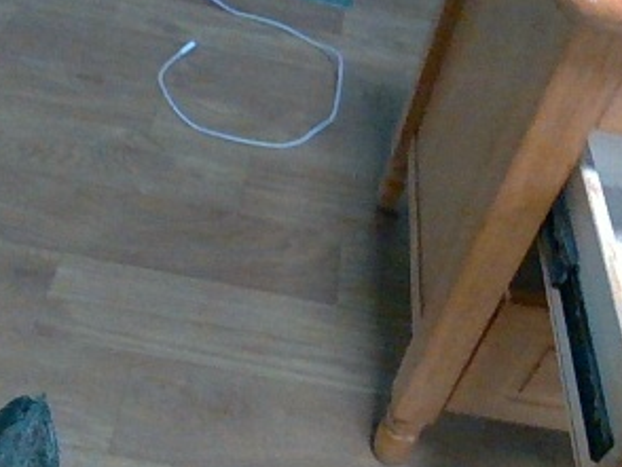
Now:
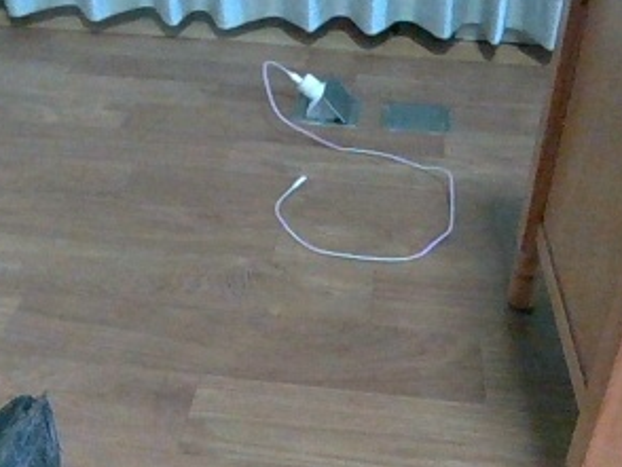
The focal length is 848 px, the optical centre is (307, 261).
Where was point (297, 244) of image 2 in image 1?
[177, 118]
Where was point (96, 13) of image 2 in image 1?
out of view
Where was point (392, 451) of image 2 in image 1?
[242, 346]
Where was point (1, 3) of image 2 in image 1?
out of view
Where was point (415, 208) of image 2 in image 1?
[302, 90]
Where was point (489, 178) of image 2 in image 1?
[380, 64]
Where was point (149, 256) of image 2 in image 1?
[21, 116]
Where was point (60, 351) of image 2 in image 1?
out of view
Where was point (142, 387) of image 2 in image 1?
[3, 261]
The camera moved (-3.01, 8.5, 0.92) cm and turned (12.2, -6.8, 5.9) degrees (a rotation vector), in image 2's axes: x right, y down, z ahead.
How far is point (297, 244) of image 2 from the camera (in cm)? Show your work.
In image 1: (177, 118)
Lens distortion: small
With the camera's turn undone = (177, 118) rotated by (-12.2, 6.8, -5.9) degrees = (275, 309)
Shift in y = 309 - 244 = 65 px
Pixels from centre = 309 - 261 = 48 px
Depth = (focal length * move down - pixels from centre * move ahead) / shift = (848 * 8.5 - 48 * 0.92) / 65 = (7208 - 44.16) / 65 = 7163.84 / 65 = 110.2 cm
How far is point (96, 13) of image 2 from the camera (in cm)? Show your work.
In image 1: out of view, so can't triangulate
Estimated depth: about 174.2 cm
